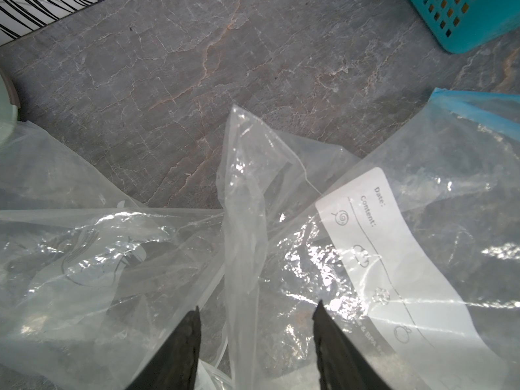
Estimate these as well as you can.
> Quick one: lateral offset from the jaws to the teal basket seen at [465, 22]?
19.1 centimeters to the right
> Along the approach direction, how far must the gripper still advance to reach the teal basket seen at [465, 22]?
about 18.2 centimeters
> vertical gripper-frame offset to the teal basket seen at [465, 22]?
13.0 centimeters up
